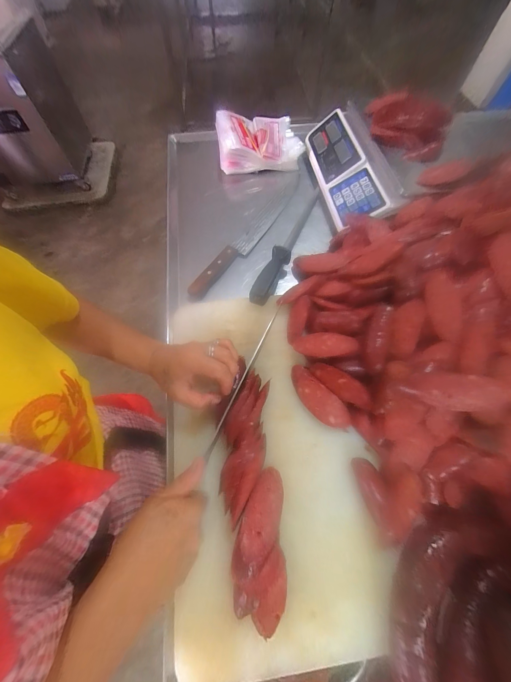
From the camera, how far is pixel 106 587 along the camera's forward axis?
197mm

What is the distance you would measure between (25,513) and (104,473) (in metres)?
0.06

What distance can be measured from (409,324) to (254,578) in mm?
335

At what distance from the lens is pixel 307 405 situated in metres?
0.34

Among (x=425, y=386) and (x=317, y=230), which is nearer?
(x=425, y=386)

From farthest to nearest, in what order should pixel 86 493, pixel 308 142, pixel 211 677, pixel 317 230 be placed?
pixel 308 142 → pixel 317 230 → pixel 211 677 → pixel 86 493

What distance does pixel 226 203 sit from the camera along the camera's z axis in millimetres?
593

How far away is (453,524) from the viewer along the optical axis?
0.27m

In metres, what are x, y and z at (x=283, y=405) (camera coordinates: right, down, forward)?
(0.038, 0.089, 0.345)

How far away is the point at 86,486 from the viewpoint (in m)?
0.19

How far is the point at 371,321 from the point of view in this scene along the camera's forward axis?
34.2 centimetres

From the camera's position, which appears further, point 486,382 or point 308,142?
point 308,142

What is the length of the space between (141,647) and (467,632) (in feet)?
3.79

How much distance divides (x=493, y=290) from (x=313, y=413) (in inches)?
10.42

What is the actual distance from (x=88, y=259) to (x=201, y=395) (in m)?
1.88

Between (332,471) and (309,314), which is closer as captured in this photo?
(332,471)

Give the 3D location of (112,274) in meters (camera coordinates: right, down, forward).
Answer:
(-0.930, -0.431, 1.626)

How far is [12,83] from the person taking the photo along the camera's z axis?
1.20m

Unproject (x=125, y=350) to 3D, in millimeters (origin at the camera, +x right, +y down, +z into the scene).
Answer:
(-171, 13, 329)

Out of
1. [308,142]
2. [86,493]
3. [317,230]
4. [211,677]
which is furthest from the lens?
[308,142]

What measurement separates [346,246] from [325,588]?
1.608 ft

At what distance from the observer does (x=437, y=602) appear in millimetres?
236

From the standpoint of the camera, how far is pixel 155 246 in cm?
163.2
